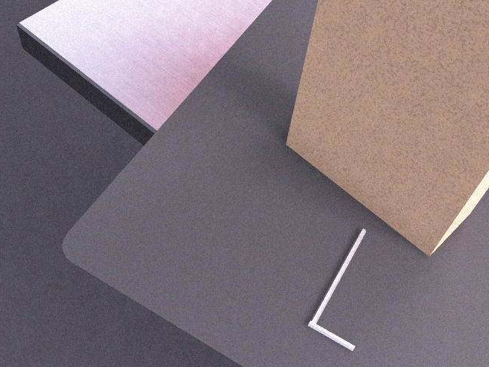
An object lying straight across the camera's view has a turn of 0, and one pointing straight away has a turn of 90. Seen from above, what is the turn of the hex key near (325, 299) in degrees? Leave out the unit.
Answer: 60
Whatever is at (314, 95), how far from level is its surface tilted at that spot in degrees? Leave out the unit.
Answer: 90
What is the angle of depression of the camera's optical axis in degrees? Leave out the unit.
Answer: 54
